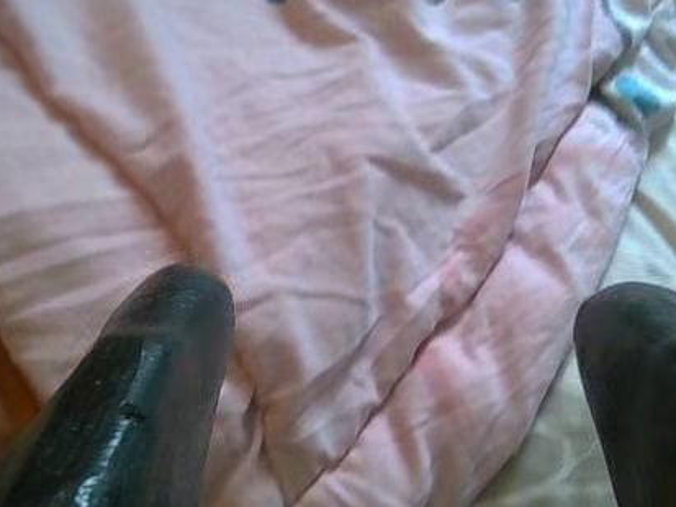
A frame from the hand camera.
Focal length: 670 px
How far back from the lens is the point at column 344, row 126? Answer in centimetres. 26.2 cm
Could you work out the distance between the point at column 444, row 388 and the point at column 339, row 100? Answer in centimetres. 12.2 cm
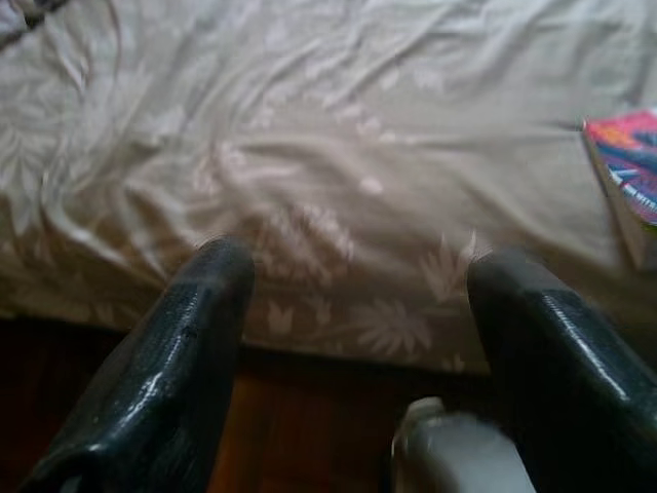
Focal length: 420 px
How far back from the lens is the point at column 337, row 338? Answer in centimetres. 44.8 cm
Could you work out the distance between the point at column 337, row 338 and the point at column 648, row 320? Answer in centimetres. 27.7 cm
